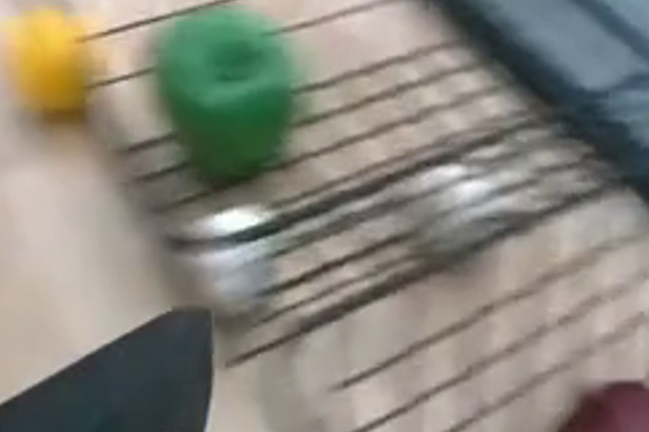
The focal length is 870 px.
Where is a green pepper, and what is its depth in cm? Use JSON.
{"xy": [221, 60], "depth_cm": 42.6}
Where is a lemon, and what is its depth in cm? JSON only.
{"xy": [49, 60], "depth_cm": 47.0}
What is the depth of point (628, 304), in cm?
43.6
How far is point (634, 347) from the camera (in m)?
0.418
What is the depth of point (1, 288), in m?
0.411
